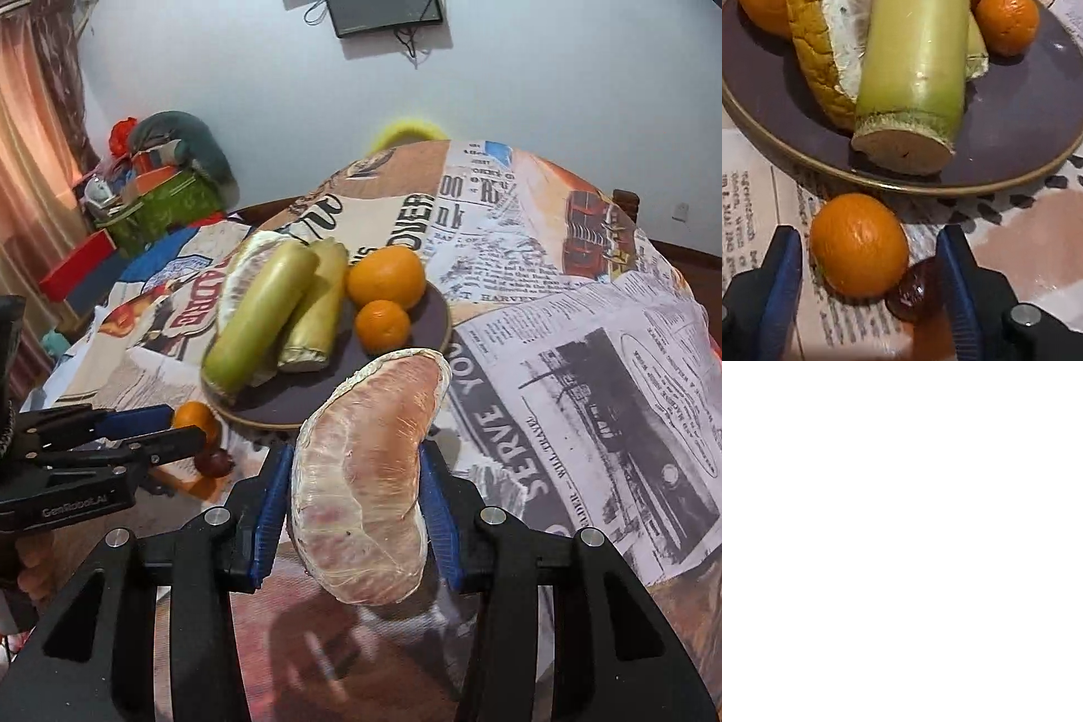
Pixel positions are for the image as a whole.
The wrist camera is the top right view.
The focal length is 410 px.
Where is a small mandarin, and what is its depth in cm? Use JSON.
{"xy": [1007, 19], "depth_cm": 19.5}
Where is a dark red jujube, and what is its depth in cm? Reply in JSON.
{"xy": [912, 295], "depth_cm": 12.6}
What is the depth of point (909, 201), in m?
0.16
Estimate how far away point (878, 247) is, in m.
0.12
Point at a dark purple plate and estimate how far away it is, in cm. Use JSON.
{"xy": [1030, 117], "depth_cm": 18.0}
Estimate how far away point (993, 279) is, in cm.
9.0
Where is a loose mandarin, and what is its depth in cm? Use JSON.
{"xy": [861, 254], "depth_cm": 11.5}
